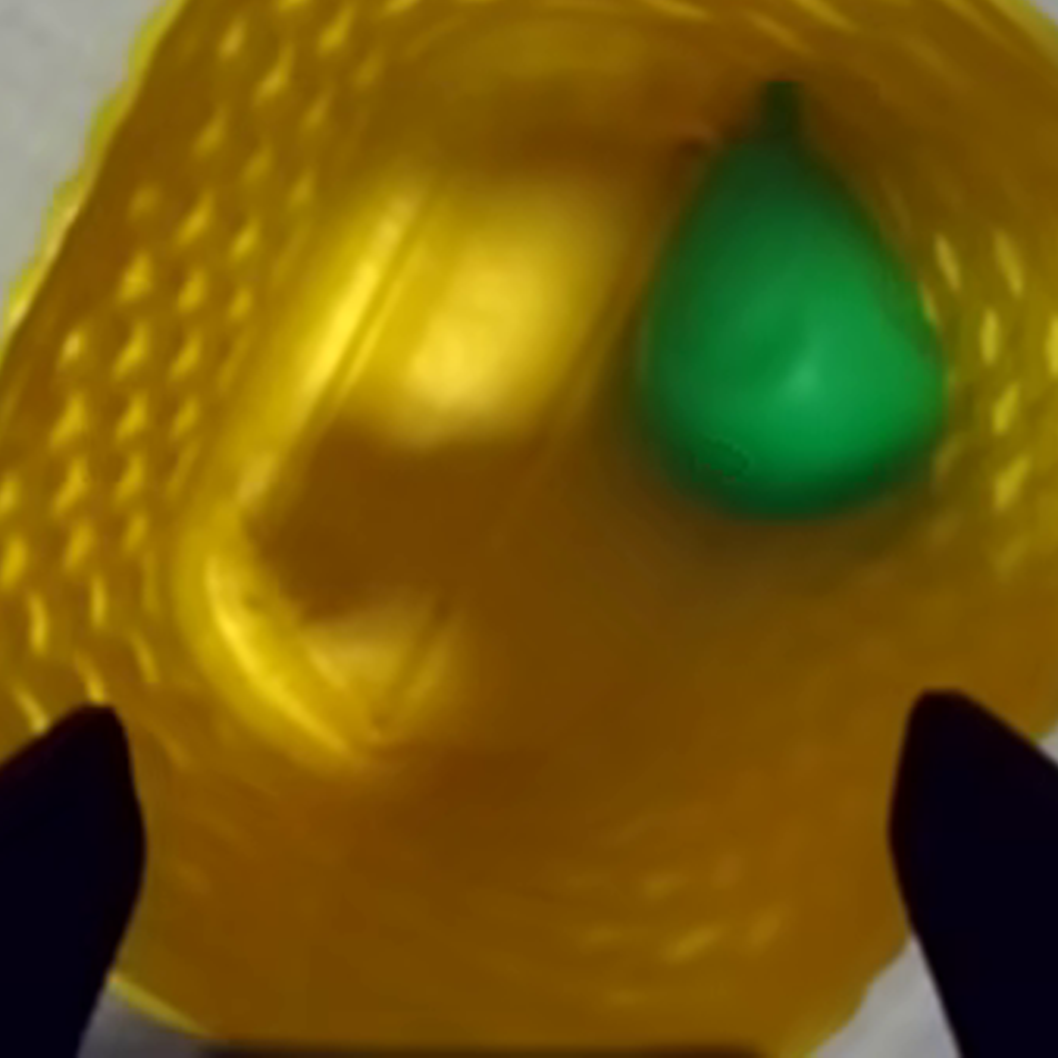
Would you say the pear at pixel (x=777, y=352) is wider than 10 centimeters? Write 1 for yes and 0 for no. 0
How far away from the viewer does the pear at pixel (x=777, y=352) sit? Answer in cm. roughly 23.6 centimeters
